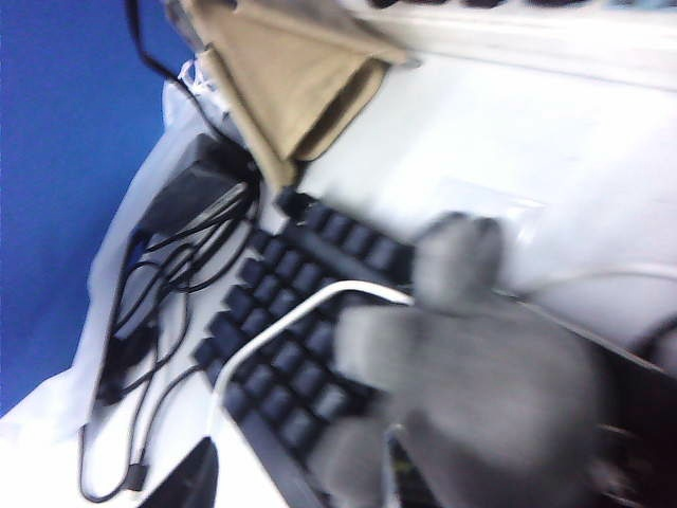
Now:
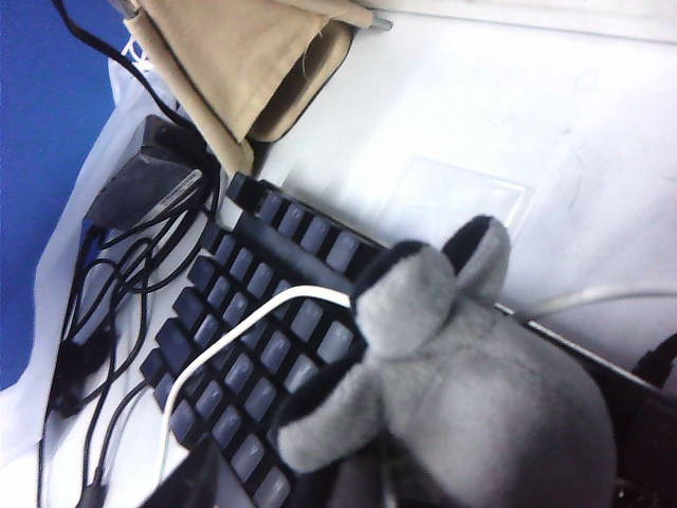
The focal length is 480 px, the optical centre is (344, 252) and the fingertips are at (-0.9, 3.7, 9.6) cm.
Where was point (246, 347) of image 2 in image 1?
[294, 334]
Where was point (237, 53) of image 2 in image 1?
[288, 83]
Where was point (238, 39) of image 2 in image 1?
[290, 72]
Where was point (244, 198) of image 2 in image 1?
[290, 207]
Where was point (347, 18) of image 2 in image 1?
[383, 56]
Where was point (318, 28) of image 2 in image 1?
[358, 64]
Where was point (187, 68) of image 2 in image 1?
[244, 95]
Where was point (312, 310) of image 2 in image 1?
[354, 301]
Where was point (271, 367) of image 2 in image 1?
[315, 351]
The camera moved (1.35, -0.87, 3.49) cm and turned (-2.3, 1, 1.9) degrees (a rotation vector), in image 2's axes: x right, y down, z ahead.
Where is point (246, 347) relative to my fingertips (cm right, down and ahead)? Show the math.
Match in image 1: (294, 334)
Lens distortion: small
Corrected for the turn = (294, 334) rotated by (2.3, -1, -1.9) degrees = (288, 316)
Parallax in x = 288 - 246 = 42 px
Pixels from centre = 288 - 344 = -56 px
Depth = (focal length * move right - pixels from centre * move ahead) / parallax = (480 * 1.35 - (-56) * 3.49) / 42 = (648 - (-195.44)) / 42 = 843.44 / 42 = 20.1 cm
Right of the camera = (x - centre x) * depth / focal length = (246 - 344) * 20.1 / 480 = -4.1 cm
Down from the camera = (y - centre y) * depth / focal length = (347 - 252) * 20.1 / 480 = 4.0 cm
Offset = (right, down, depth) - fingertips = (-4.1, 4.0, 20.1) - (-0.9, 3.7, 9.6) = (-3.2, 0.3, 10.5) cm
Between the fingers? no
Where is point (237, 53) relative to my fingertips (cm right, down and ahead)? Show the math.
Match in image 1: (288, 83)
Lens distortion: small
Corrected for the turn = (288, 83) rotated by (2.3, -1, -1.9) degrees = (273, 63)
Parallax in x = 273 - 237 = 36 px
Pixels from centre = 273 - 344 = -71 px
Depth = (focal length * move right - pixels from centre * move ahead) / parallax = (480 * 1.35 - (-71) * 3.49) / 36 = (648 - (-247.79)) / 36 = 895.79 / 36 = 24.9 cm
Right of the camera = (x - centre x) * depth / focal length = (237 - 344) * 24.9 / 480 = -5.6 cm
Down from the camera = (y - centre y) * depth / focal length = (53 - 252) * 24.9 / 480 = -10.3 cm
Offset = (right, down, depth) - fingertips = (-5.6, -10.3, 24.9) - (-0.9, 3.7, 9.6) = (-4.7, -14.0, 15.3) cm
Between the fingers? no
